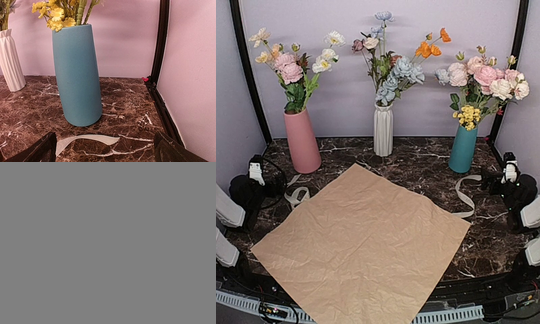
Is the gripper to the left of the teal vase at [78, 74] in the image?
no
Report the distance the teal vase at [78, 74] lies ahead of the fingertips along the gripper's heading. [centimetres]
11.6 cm
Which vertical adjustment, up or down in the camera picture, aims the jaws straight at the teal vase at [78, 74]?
up
